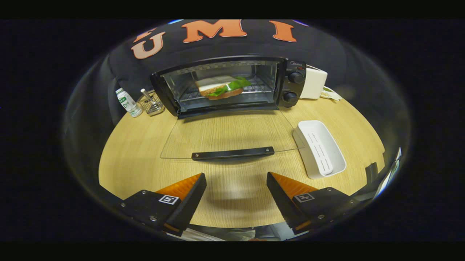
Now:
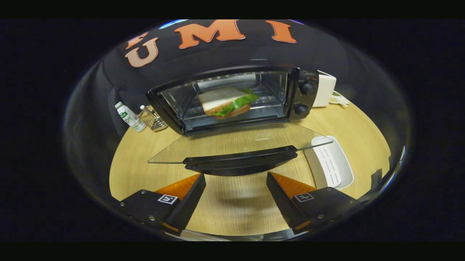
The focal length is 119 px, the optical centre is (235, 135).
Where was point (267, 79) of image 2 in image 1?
[260, 70]
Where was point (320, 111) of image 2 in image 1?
[311, 103]
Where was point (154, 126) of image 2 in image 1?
[150, 110]
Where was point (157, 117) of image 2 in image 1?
[154, 102]
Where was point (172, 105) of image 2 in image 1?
[171, 88]
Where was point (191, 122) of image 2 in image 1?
[186, 105]
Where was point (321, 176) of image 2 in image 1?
[309, 158]
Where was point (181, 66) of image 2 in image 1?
[181, 58]
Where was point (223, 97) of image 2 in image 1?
[218, 82]
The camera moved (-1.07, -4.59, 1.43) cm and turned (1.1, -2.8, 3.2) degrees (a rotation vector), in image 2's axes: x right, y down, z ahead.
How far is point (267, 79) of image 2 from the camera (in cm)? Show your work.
In image 1: (260, 70)
Lens distortion: too large to triangulate
Estimated depth: about 33.2 cm
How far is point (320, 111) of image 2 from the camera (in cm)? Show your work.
In image 1: (311, 103)
Lens distortion: too large to triangulate
Estimated depth: about 32.9 cm
